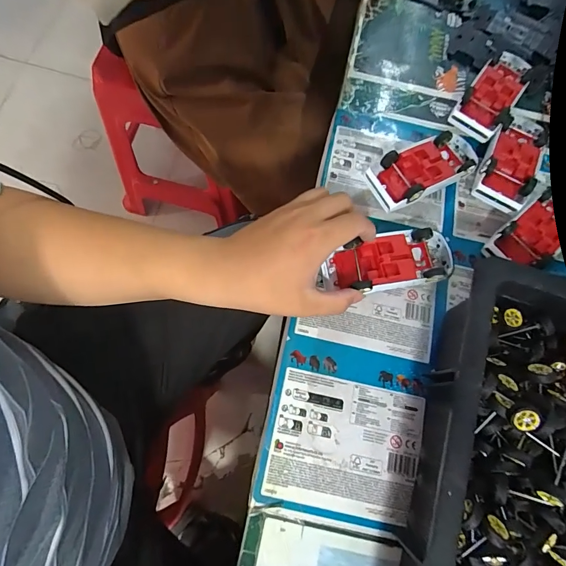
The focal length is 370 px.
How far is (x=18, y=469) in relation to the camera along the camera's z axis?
0.809 feet

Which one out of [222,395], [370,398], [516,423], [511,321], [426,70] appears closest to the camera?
[516,423]

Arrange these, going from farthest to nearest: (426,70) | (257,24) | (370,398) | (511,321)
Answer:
(257,24), (426,70), (370,398), (511,321)

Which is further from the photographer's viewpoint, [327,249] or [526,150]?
[526,150]

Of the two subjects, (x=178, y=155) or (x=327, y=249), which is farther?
(x=178, y=155)

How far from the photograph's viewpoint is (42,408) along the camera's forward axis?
293 mm

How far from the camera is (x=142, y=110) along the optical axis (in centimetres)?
76.0

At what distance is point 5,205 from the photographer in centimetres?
29.0

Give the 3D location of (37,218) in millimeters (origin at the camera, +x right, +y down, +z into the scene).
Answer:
(-198, -52, 295)

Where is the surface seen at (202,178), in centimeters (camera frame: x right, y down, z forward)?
(-25.1, -32.6, 114.2)

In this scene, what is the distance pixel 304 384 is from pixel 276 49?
0.63 m

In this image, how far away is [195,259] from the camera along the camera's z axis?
29.2 cm

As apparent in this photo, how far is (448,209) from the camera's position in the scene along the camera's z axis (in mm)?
408

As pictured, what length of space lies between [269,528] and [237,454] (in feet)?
2.39

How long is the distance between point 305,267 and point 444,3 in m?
0.47

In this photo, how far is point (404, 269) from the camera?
35.0cm

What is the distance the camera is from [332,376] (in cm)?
34.4

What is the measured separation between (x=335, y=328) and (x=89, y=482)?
257mm

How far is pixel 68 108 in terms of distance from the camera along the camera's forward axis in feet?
4.26

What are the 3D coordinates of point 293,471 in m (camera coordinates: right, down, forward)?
(0.009, 0.164, 0.319)

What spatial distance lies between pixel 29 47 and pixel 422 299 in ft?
5.24

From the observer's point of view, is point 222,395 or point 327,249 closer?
point 327,249

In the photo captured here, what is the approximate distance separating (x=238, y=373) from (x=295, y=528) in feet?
2.46
